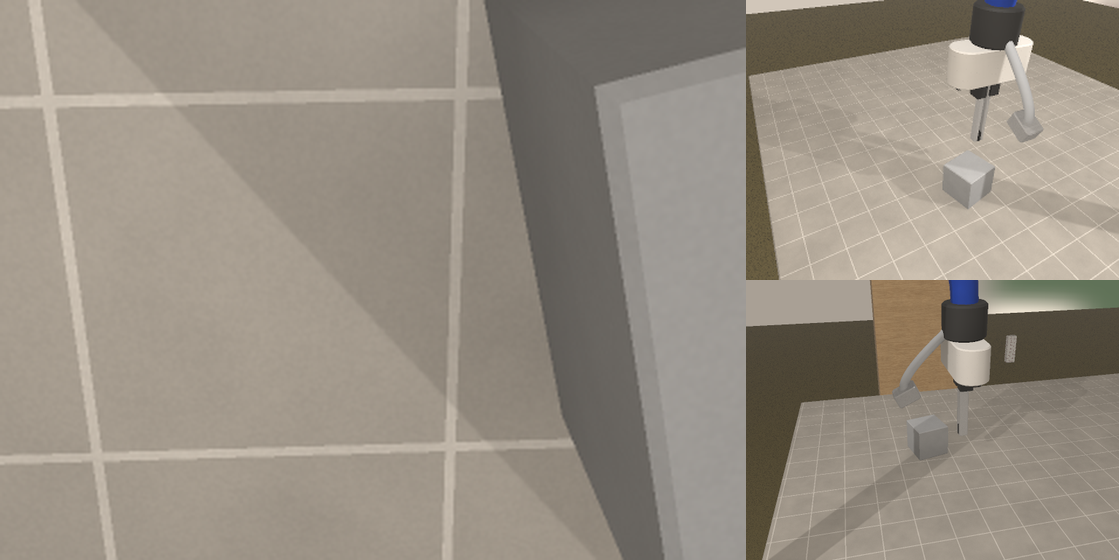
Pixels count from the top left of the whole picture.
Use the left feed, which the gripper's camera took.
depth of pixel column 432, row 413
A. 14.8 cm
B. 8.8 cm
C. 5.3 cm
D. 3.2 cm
A
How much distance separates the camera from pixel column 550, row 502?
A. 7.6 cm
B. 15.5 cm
B
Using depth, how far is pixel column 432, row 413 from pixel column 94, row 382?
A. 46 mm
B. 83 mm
A
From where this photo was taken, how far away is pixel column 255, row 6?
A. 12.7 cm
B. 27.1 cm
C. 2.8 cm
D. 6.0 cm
A
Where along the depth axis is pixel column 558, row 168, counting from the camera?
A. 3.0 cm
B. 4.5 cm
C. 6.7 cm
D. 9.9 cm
D
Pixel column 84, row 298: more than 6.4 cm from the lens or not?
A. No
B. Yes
B
